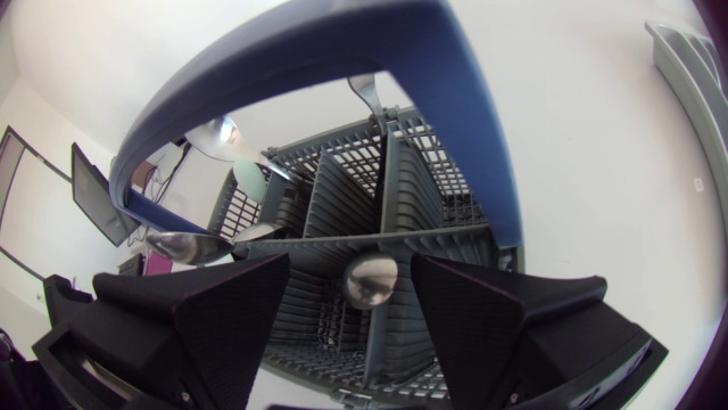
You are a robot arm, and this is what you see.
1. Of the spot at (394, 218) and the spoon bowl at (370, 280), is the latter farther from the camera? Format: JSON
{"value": false}
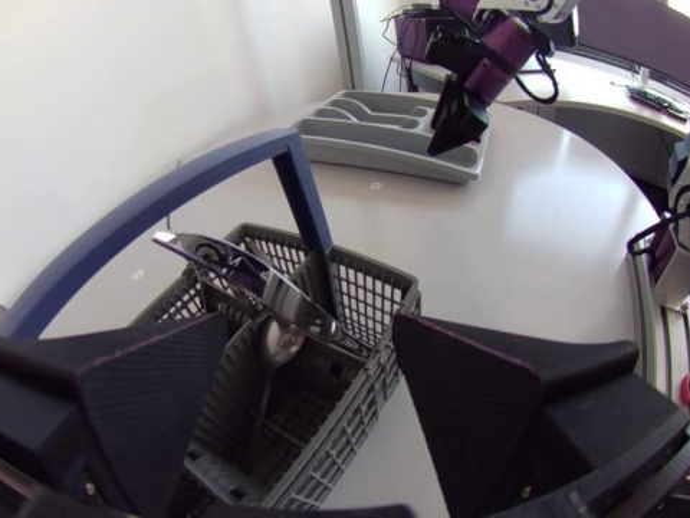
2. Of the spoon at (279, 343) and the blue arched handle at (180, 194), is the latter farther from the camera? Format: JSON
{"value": false}
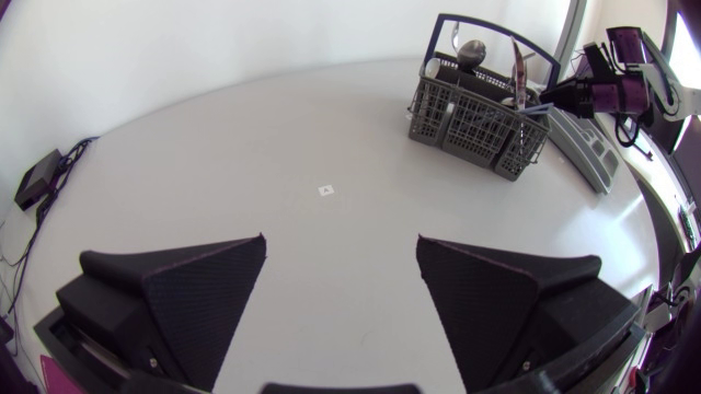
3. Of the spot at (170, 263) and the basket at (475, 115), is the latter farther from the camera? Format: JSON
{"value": true}
